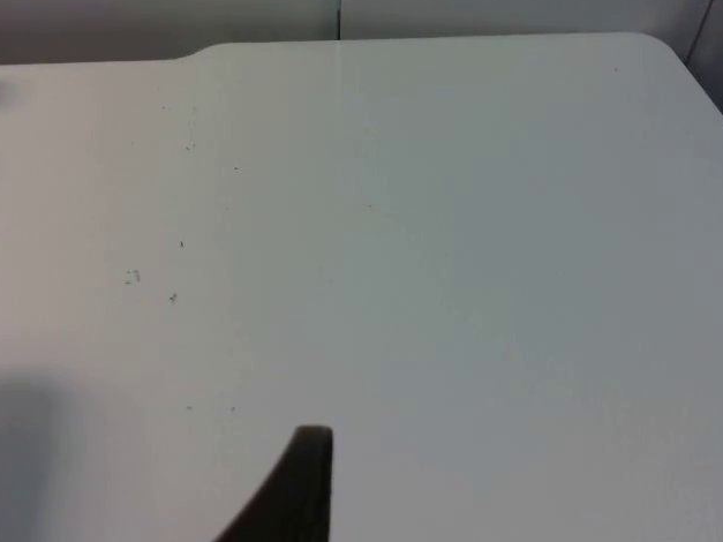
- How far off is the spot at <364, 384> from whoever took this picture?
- The camera depth at the spot at <364, 384> is 0.451 metres.
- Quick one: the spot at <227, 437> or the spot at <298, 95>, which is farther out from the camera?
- In this photo, of the spot at <298, 95> and the spot at <227, 437>, the more distant one is the spot at <298, 95>.
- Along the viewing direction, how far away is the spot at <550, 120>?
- The spot at <550, 120> sits 0.660 metres from the camera.
